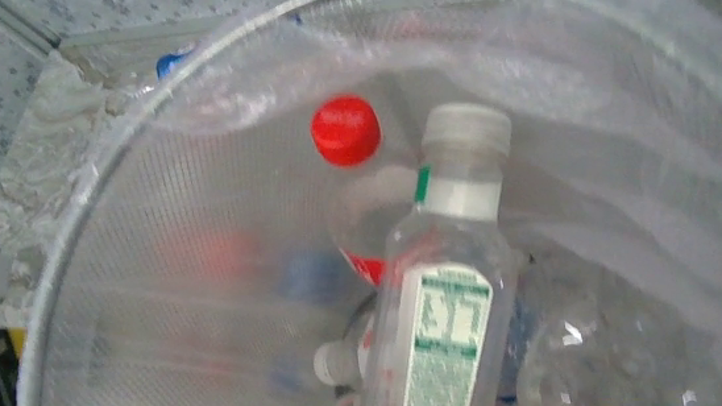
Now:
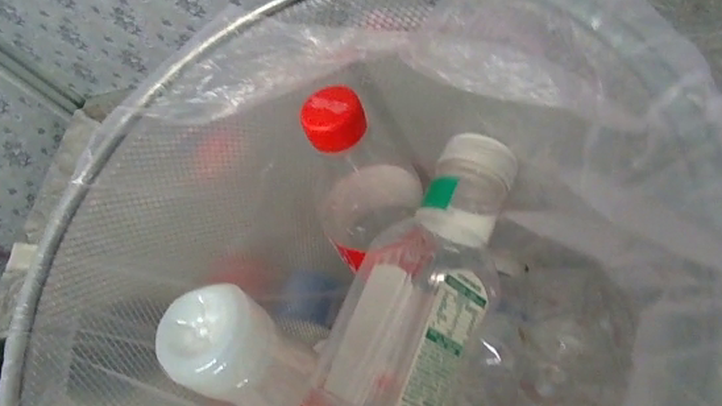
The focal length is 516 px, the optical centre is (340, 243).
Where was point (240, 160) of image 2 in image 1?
[252, 162]
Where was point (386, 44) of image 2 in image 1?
[421, 61]
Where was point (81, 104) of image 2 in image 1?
[56, 43]
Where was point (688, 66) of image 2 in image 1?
out of view
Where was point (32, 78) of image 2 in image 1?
[2, 12]
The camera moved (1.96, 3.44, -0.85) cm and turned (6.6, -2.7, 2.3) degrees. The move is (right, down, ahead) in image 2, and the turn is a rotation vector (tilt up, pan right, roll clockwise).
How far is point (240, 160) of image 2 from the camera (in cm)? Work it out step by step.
In image 1: (252, 162)
Lens distortion: small
With the camera's turn undone = (252, 162) rotated by (-6.6, 2.7, -2.3) degrees = (276, 225)
Shift in y = 225 - 160 = 65 px
Pixels from centre = 225 - 243 = -18 px
Depth = (focal length × move down - pixels from centre × move ahead) / shift = (516 × 3.44 - (-18) × (-0.85)) / 65 = (1775.04 - 15.3) / 65 = 1759.74 / 65 = 27.1 cm
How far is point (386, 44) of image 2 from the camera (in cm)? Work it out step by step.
In image 1: (421, 61)
Lens distortion: small
With the camera's turn undone = (421, 61) rotated by (-6.6, 2.7, -2.3) degrees = (437, 121)
Shift in y = 121 - 44 = 77 px
Pixels from centre = 121 - 243 = -122 px
Depth = (focal length × move down - pixels from centre × move ahead) / shift = (516 × 3.44 - (-122) × (-0.85)) / 77 = (1775.04 - 103.7) / 77 = 1671.34 / 77 = 21.7 cm
